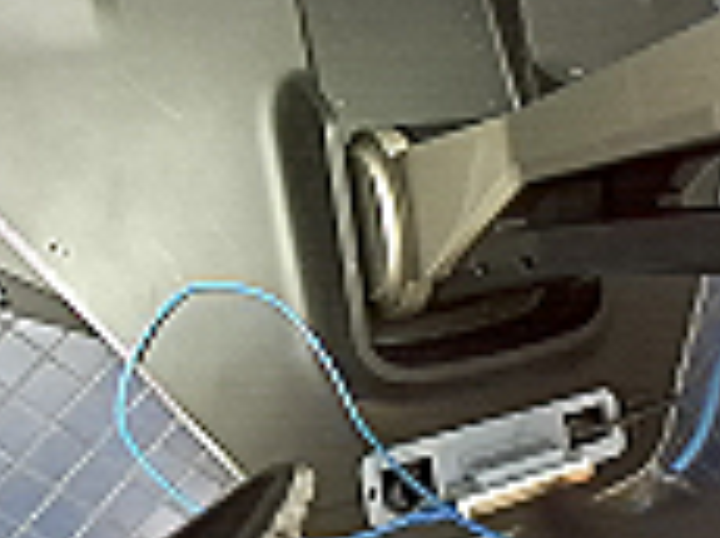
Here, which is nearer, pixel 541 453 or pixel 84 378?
pixel 541 453

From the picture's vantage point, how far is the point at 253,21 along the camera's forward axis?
0.395 meters

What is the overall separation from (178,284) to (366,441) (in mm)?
165

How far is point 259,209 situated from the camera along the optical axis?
0.381 m

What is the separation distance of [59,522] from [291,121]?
1.791ft

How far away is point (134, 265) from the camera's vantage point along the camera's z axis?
356 millimetres

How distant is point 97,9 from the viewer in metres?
0.366

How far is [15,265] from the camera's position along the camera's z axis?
35.1 centimetres

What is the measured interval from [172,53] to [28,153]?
111 mm

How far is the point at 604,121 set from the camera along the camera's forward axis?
7.65 inches

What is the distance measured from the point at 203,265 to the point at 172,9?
176mm

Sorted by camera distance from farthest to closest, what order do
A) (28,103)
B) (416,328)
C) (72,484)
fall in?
(72,484)
(416,328)
(28,103)

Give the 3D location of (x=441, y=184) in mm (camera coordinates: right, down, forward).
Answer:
(41, -42, 282)

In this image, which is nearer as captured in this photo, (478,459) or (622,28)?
(478,459)

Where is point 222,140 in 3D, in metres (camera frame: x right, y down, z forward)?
(-0.092, -0.086, 0.379)

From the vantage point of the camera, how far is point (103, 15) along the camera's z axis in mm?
367

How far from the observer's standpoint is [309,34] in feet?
1.452

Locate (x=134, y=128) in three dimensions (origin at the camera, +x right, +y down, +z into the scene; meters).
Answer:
(-0.145, -0.091, 0.365)

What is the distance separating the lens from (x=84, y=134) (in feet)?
1.168

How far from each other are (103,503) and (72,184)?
0.455 m

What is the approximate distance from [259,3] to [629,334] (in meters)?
0.385

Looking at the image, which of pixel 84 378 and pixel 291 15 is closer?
pixel 291 15

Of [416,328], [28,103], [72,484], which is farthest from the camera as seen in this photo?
[72,484]
